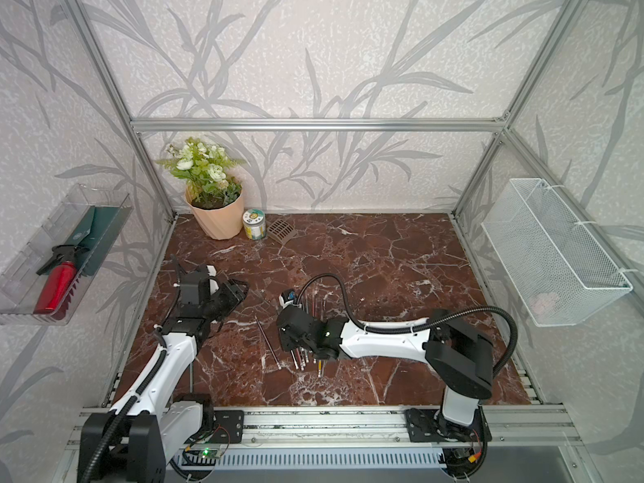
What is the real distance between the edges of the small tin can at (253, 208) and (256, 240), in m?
0.119
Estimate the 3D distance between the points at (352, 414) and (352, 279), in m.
0.404
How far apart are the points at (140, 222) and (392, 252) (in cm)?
91.1
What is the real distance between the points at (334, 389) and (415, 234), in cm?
65.6
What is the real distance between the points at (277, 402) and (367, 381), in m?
0.249
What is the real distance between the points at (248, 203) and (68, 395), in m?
0.810
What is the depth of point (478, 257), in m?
1.144
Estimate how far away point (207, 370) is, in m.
0.843
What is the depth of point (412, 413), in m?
0.764
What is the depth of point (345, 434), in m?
0.740
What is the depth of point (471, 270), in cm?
106.1
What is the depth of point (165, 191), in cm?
118.1
